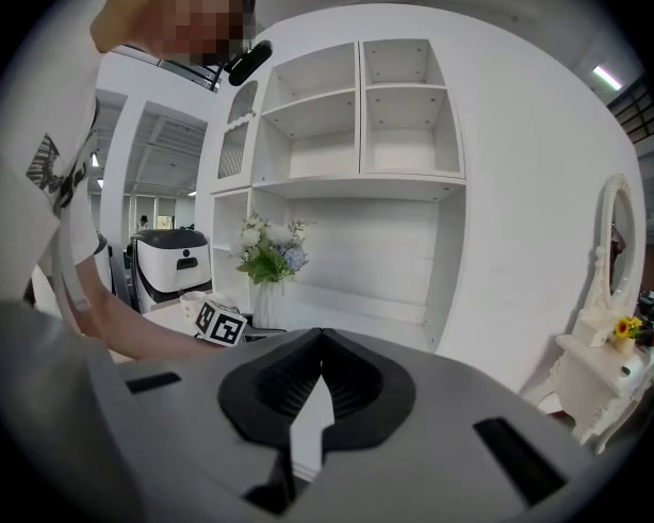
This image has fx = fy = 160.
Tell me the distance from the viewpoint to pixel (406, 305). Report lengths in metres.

0.641 metres.

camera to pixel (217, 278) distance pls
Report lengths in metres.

0.713 metres.

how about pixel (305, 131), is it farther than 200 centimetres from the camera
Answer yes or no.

No.

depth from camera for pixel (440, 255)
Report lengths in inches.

20.2 inches.

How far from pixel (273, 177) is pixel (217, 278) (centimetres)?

55.8 centimetres.

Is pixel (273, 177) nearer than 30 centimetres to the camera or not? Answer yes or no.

No.

